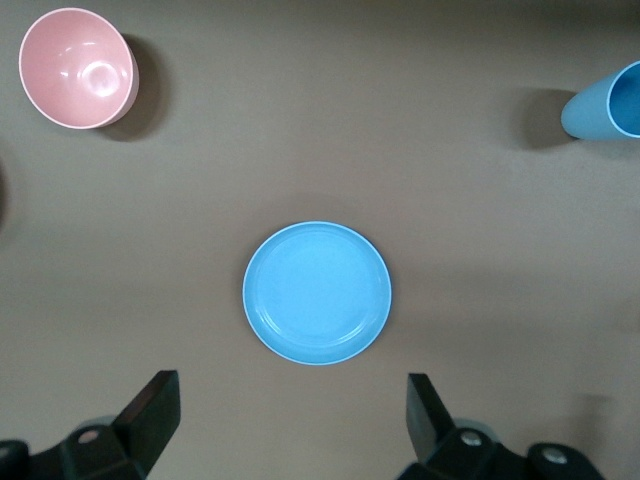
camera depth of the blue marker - No blue marker in this image.
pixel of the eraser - No eraser visible.
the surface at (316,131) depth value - 50.6 centimeters.
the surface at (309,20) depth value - 48.7 centimeters.
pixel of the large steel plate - Not in the image.
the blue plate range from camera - 53.3 centimeters.
